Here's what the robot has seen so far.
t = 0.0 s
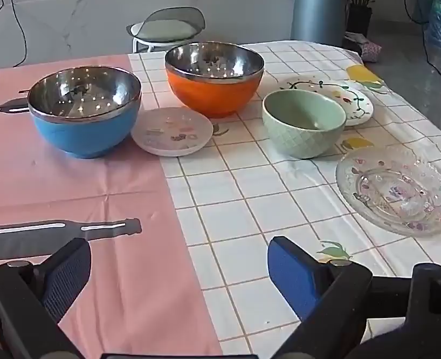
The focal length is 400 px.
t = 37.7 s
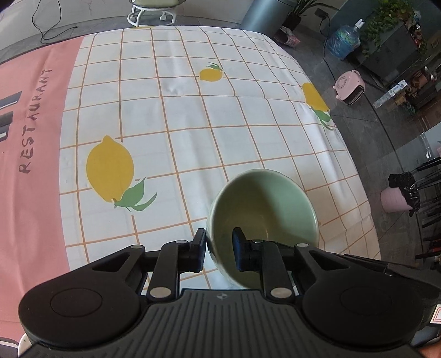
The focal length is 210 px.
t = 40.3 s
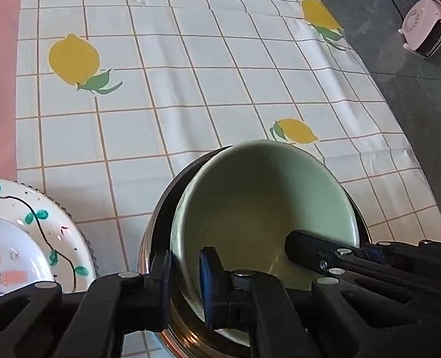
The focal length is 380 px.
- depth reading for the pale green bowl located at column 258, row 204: 18.9 cm
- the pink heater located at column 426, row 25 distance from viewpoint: 127.5 cm
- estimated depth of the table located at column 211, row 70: 35.8 cm
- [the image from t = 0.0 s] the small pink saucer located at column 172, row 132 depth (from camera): 46.6 cm
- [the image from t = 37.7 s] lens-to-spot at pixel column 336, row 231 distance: 23.0 cm
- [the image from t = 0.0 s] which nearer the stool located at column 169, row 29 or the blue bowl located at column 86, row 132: the blue bowl
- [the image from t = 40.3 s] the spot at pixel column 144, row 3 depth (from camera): 37.8 cm
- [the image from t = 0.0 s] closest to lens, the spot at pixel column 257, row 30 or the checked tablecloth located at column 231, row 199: the checked tablecloth located at column 231, row 199
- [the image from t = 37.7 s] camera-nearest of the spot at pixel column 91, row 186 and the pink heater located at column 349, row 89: the spot at pixel column 91, row 186
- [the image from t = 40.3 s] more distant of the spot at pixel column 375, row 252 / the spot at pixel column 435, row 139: the spot at pixel column 435, row 139
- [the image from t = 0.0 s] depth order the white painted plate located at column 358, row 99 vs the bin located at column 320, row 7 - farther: the bin
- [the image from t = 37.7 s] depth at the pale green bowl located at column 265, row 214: 18.3 cm
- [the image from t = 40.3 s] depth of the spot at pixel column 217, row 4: 41.7 cm
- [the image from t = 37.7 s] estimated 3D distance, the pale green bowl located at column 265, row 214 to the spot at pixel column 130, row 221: 11.8 cm
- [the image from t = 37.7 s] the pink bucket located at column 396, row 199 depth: 83.6 cm
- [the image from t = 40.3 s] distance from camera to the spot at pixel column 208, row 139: 31.5 cm
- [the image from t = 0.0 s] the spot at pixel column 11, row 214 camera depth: 34.0 cm
